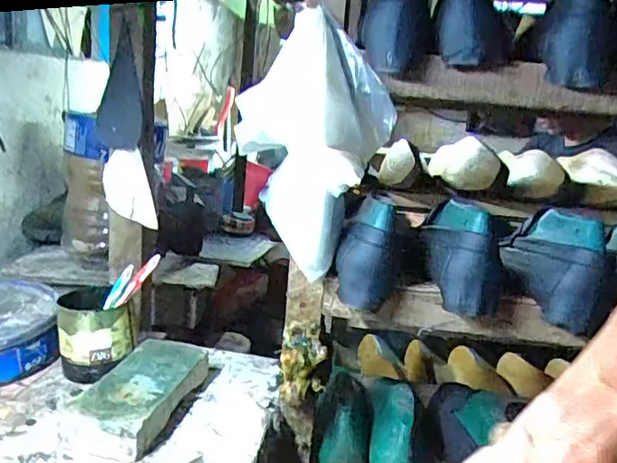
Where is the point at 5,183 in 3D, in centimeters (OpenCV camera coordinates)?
(-58.4, -9.3, 110.5)

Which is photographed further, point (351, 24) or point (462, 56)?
point (351, 24)

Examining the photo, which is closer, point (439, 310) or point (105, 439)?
point (105, 439)

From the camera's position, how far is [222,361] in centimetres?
76.5

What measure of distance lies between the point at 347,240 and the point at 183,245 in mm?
592

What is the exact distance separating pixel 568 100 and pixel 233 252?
0.796 metres

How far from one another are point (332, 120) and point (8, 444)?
46.5 cm

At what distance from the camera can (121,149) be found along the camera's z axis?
787 mm

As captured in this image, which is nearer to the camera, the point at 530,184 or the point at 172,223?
the point at 530,184

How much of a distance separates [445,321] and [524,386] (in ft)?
2.121

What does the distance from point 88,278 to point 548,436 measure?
0.850 meters

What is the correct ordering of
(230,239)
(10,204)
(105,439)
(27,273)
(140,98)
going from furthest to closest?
(230,239) > (10,204) > (27,273) > (140,98) > (105,439)

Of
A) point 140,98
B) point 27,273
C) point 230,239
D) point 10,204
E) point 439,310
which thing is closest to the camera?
point 439,310

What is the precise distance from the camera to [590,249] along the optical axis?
559 millimetres

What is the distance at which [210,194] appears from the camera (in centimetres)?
135.2

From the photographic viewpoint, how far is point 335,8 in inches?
23.51

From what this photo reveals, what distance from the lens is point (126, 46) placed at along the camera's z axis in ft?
2.429

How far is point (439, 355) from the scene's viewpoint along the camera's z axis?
3.863 feet

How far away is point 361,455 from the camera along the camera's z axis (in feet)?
2.331

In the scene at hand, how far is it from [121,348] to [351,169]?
1.159 feet

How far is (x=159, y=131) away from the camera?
1.087m

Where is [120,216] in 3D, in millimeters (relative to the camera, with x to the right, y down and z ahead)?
(-264, -22, 806)

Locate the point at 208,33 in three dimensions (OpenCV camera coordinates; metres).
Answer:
(-0.363, -0.724, 2.081)
